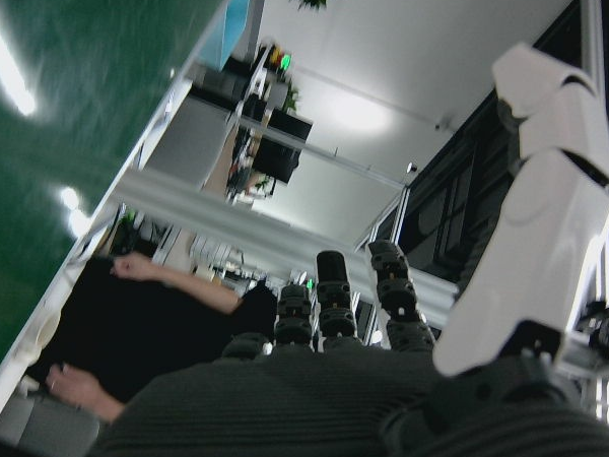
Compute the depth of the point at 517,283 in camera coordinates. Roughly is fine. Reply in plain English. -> From the lens, the point at 517,283 is about 7cm away.
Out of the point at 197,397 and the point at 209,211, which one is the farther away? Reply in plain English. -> Between the point at 197,397 and the point at 209,211, the greater distance from the camera belongs to the point at 209,211.
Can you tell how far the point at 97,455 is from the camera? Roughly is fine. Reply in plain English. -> The estimated depth of the point at 97,455 from the camera is 7cm.
